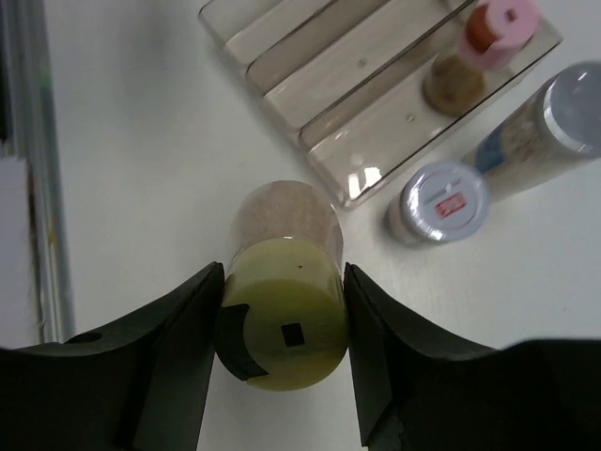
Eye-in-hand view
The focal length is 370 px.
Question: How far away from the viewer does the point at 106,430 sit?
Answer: Its depth is about 64 mm.

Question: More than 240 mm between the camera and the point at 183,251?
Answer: Yes.

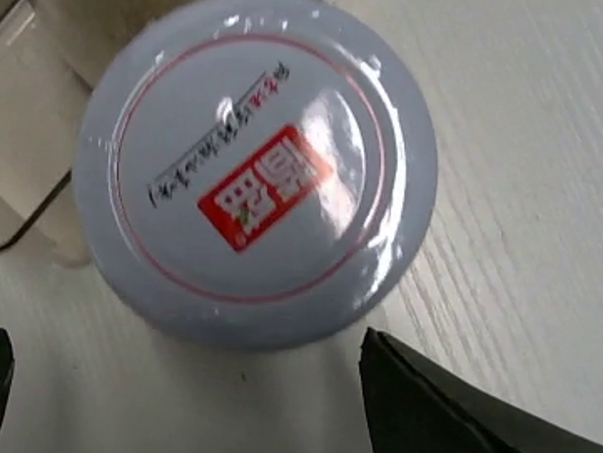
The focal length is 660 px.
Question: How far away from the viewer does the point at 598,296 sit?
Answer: Its depth is about 200 mm.

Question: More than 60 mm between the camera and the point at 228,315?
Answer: Yes.

